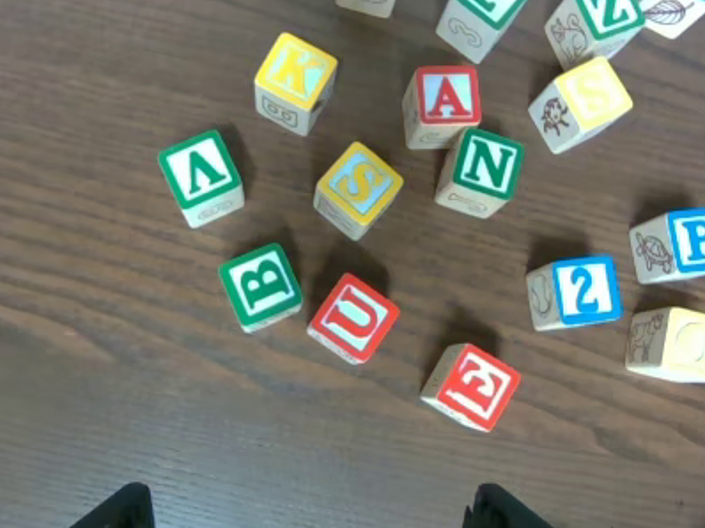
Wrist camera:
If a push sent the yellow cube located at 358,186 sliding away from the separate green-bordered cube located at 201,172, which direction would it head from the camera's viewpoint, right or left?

right

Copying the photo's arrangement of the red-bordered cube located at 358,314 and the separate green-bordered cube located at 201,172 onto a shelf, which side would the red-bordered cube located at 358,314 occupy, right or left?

right

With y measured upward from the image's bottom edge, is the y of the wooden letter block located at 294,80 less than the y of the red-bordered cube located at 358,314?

no

